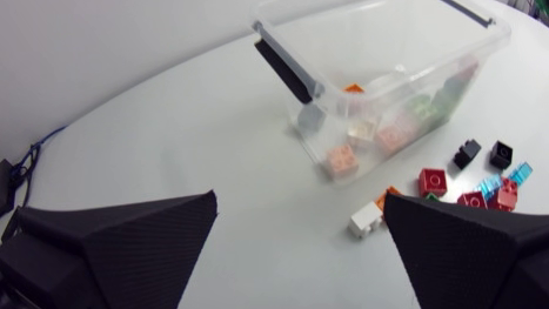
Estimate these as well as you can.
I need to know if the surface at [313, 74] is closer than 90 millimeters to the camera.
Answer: nope
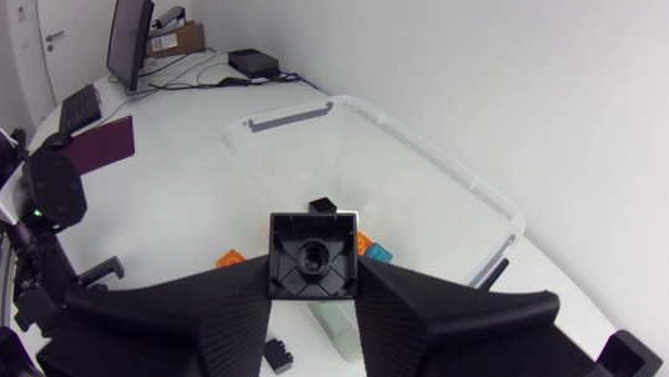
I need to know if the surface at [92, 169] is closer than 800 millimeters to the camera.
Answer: yep
